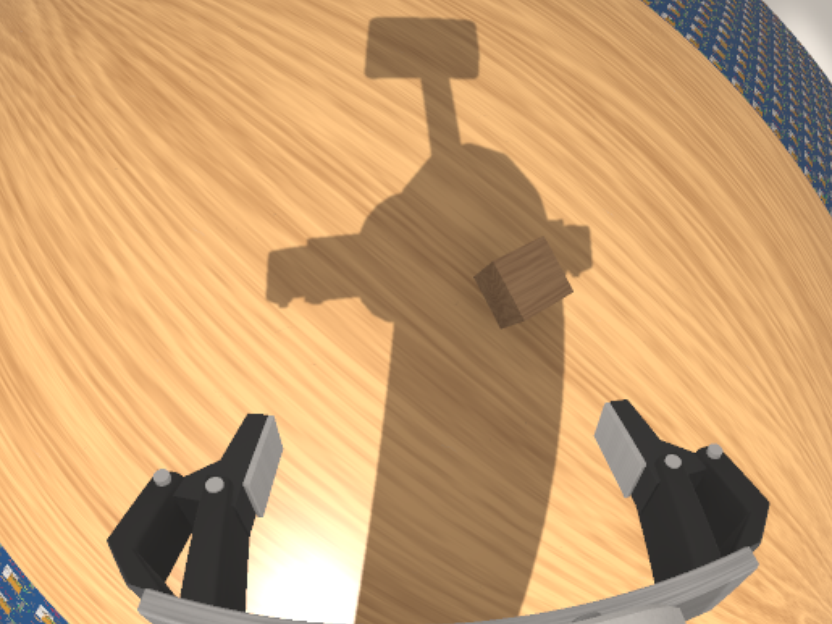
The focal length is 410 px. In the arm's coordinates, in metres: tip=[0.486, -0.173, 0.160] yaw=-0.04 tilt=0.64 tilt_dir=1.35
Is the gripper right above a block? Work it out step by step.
Block: at (522, 283)
Where the gripper would land if lowered straight down: (405, 409)
Gap right in the image ~ 0.050 m
Gap up in the image ~ 0.056 m
Image right, in the arm's axes = (cos(yaw), sin(yaw)) = (cos(-0.04), sin(-0.04)) = (0.999, -0.040)
Image up, in the arm's axes = (-sin(yaw), cos(yaw)) = (0.040, 0.999)
Move = gap right * image right + gap up * image up = 0.050 * (0.999, -0.040) + 0.056 * (0.040, 0.999) = (0.052, 0.054) m
New position = tip + move = (0.486, -0.173) + (0.052, 0.054) = (0.538, -0.119) m
Length of the move = sqrt(0.052**2 + 0.054**2) = 0.075 m
Lined up (within 0.02 m)? 0.075 >= 0.02, so no
